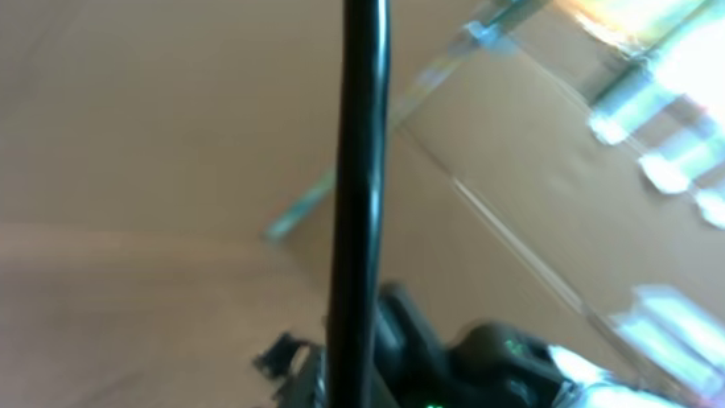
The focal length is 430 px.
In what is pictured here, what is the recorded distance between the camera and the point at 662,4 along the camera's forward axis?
85.5 cm

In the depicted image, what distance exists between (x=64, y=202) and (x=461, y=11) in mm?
836

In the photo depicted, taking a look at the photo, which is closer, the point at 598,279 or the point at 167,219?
the point at 167,219

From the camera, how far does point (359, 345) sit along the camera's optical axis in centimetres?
6.7

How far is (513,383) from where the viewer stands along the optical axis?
0.994 feet

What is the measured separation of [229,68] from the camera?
0.621 meters

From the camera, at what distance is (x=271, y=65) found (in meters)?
0.676

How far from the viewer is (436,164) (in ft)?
3.321

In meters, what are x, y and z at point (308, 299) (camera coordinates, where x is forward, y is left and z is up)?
(1.010, 0.130, -0.226)

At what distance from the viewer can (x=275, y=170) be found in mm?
903

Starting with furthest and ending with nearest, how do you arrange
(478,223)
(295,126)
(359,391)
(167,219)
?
(478,223) > (295,126) > (167,219) > (359,391)

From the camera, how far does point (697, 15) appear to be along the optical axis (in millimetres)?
833

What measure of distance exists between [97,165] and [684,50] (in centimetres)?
103.5

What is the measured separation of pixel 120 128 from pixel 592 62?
35.88 inches

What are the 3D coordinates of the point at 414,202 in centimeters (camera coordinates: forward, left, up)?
(102.1, -12.0, 0.2)

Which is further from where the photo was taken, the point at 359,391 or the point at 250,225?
the point at 250,225

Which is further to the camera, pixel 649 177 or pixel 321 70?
pixel 649 177

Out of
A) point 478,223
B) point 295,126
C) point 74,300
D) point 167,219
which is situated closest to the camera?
point 74,300

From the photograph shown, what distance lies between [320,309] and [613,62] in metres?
0.826

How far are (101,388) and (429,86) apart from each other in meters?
0.873

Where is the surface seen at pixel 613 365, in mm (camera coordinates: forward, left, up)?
(863, -499, -322)

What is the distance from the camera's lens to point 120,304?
56.9 centimetres

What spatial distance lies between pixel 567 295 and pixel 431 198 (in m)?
0.350
